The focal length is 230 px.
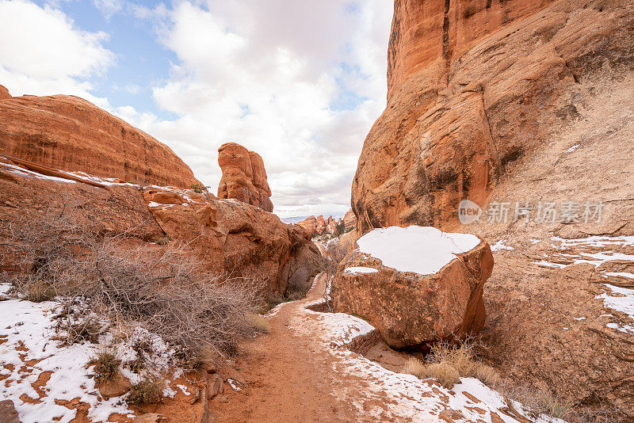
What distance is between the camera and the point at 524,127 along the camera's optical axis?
1030cm

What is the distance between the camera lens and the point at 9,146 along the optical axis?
440 inches

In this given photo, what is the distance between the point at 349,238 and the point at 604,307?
18.6m

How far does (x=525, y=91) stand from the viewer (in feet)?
34.1

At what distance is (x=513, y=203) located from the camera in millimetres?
9523

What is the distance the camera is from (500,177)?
34.7ft

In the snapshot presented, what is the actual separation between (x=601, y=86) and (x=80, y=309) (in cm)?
1685

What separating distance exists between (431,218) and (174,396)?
12.3 meters

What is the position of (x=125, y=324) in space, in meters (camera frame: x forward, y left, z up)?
(3.02, 2.51, -1.48)

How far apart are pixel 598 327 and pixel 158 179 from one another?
25.3 meters

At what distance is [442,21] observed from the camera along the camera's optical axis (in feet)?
49.8

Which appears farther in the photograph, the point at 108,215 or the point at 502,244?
the point at 502,244

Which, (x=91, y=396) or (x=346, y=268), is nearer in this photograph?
(x=91, y=396)

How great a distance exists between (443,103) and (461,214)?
265 inches

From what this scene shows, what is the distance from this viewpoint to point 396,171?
14344 mm

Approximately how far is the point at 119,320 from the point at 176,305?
79 cm

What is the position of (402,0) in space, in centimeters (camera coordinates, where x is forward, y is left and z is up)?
(1686, -630, 1547)

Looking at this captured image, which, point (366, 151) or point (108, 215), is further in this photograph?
point (366, 151)

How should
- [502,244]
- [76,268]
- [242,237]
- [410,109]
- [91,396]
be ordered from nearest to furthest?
1. [91,396]
2. [76,268]
3. [502,244]
4. [242,237]
5. [410,109]

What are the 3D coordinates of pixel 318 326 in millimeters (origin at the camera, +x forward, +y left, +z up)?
(6496, -34, -3254)

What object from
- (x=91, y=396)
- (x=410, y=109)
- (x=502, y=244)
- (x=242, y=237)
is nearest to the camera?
(x=91, y=396)

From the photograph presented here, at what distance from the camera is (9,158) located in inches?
215

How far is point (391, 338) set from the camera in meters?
5.88
